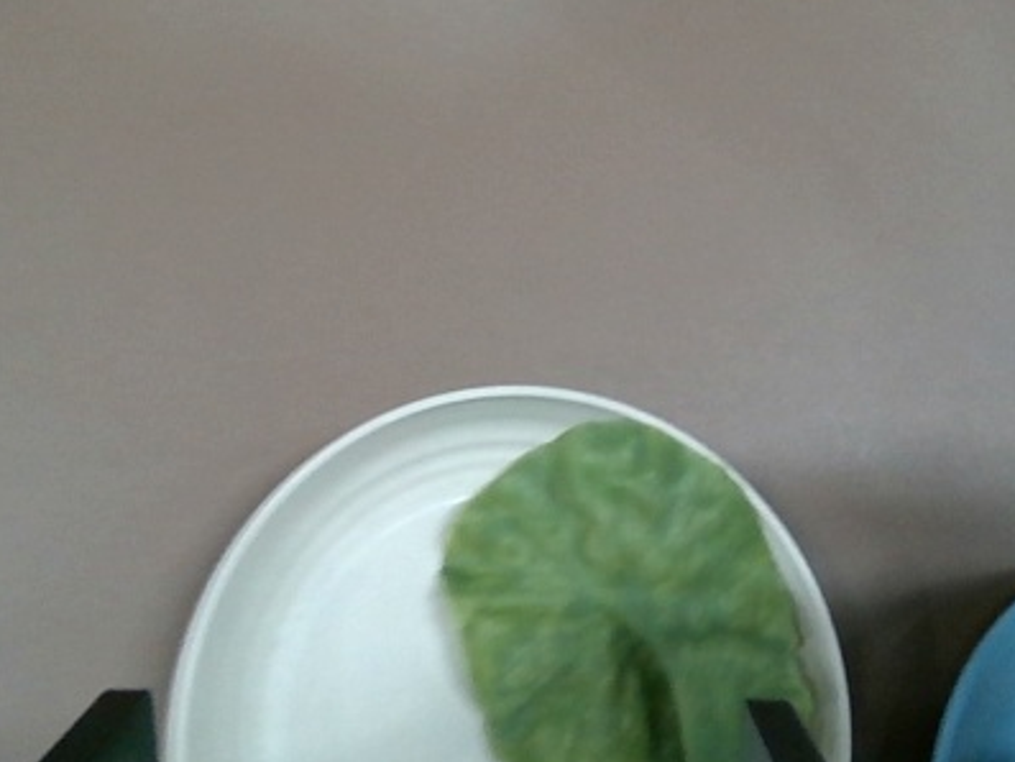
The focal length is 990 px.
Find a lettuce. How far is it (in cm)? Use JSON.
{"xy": [630, 612], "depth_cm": 30.7}
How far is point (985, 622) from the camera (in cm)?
34.5
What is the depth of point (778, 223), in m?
0.37
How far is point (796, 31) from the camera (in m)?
0.39
